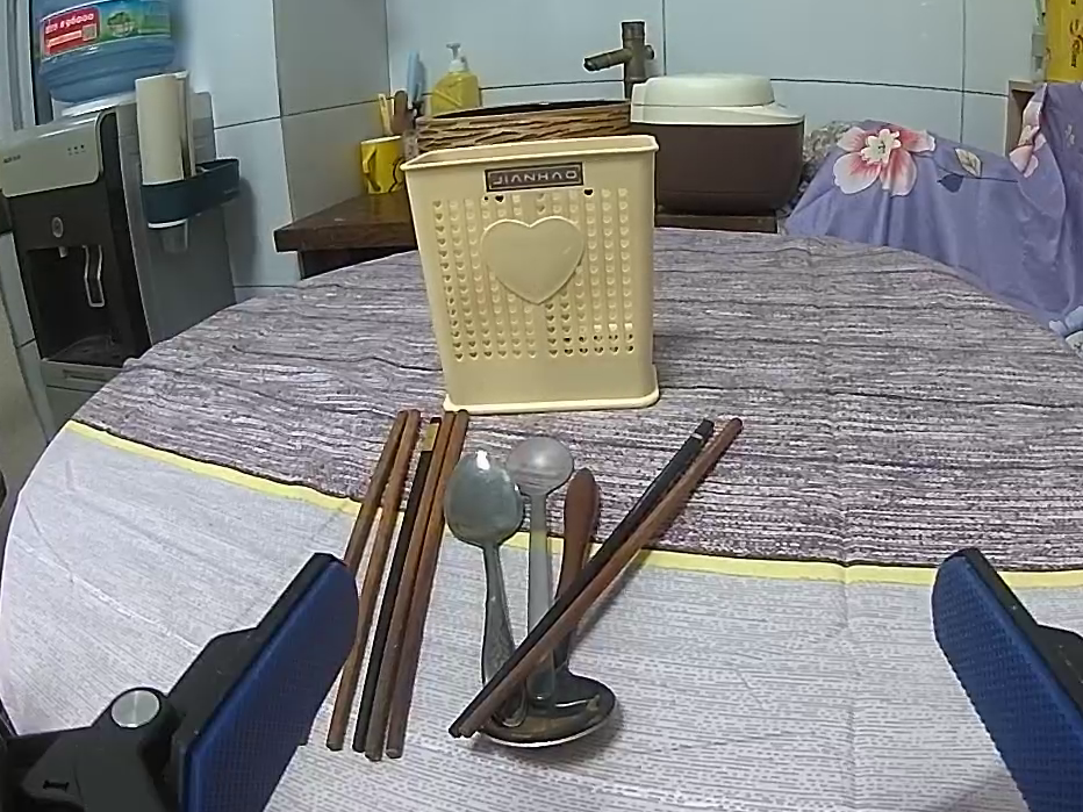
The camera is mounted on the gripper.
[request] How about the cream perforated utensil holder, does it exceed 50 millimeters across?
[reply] yes
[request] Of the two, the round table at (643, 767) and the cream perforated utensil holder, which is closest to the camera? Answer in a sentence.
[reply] It's the round table.
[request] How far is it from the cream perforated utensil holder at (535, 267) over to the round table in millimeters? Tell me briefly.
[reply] roughly 270 millimeters
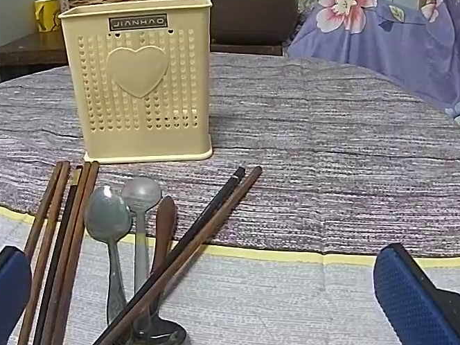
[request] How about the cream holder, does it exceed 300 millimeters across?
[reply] no
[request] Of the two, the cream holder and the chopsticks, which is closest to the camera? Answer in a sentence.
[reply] It's the chopsticks.
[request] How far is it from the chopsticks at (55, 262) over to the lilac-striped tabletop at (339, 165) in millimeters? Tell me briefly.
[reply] roughly 273 millimeters
